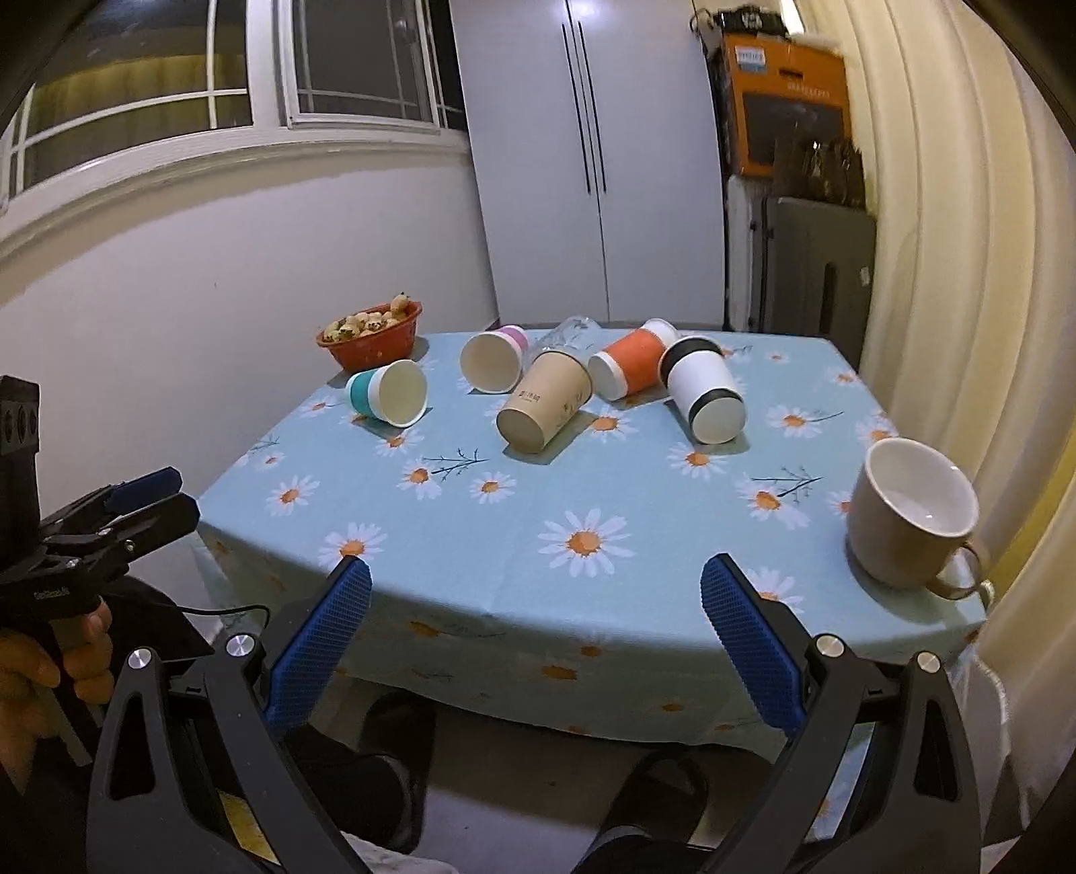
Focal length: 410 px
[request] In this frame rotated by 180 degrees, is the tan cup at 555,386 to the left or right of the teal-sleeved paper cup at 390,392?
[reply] left
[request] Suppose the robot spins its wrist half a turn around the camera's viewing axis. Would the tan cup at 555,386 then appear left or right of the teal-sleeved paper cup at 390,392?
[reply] left
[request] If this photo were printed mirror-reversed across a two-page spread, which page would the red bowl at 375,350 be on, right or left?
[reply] right
